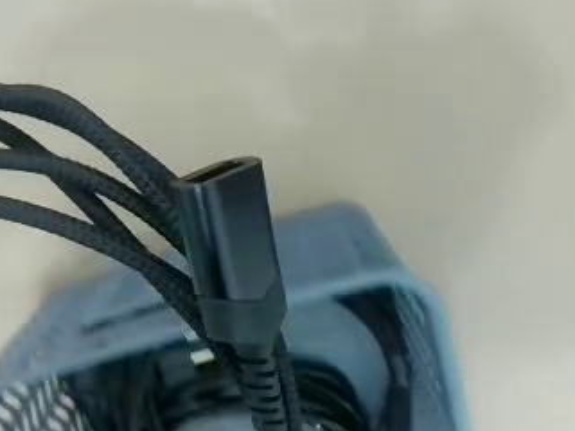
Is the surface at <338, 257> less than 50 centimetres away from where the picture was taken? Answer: Yes.
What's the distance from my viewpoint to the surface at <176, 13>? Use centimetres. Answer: 32.3 centimetres.
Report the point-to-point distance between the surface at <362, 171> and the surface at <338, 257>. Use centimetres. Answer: 9.5 centimetres.
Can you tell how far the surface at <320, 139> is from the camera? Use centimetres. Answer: 34.5 centimetres.
